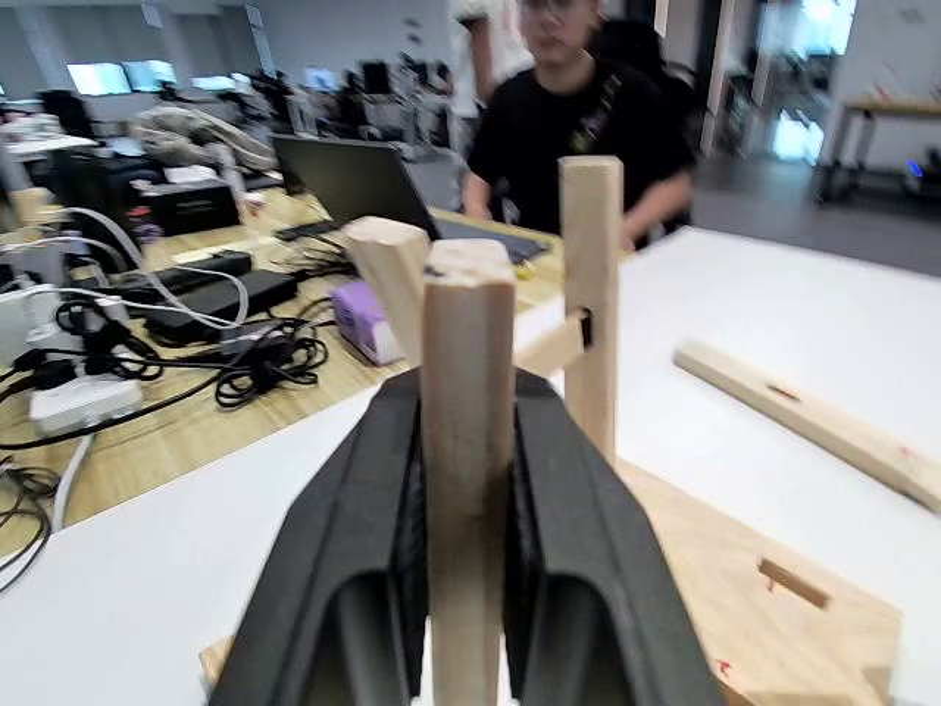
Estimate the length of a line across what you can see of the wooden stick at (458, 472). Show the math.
True size ≈ 1.2 cm
Endpoints: (425, 472), (507, 472)
Apparent size = 507 − 425 = 82 px
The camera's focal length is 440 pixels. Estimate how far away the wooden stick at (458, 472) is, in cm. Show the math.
Distance = focal length × true size / apparent size = 440 × 1.2 / 82 = 6.4 cm
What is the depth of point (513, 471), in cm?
6.6
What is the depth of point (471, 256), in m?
0.068
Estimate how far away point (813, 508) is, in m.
0.344
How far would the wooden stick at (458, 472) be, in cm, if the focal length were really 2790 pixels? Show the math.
Distance = focal length × true size / apparent size = 2790 × 1.2 / 82 = 40.8 cm
